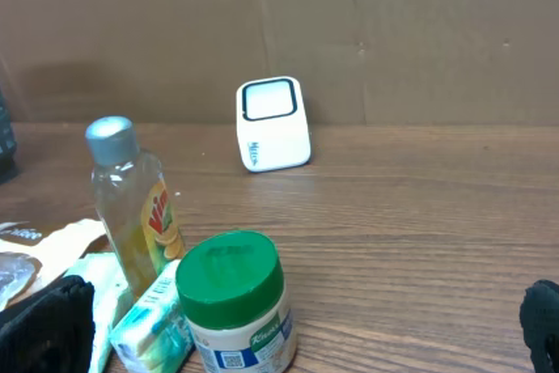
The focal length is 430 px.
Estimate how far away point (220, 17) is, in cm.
65.8
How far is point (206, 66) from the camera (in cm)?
70.5
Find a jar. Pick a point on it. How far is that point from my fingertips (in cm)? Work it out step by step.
Where the fingertips would meet: pixel (319, 300), depth: about 9.5 cm
Jar: pixel (229, 272), depth: about 26.4 cm
Ahead = object depth - fingertip depth = 26.4 - 9.5 = 16.9 cm
Right of the fingertips: about -5.6 cm
Down from the fingertips: about 4.5 cm
Straight-line distance = sqrt(ahead^2 + right^2 + down^2) = sqrt(16.9^2 + (-5.6)^2 + 4.5^2) = 18.4 cm
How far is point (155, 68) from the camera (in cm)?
74.0
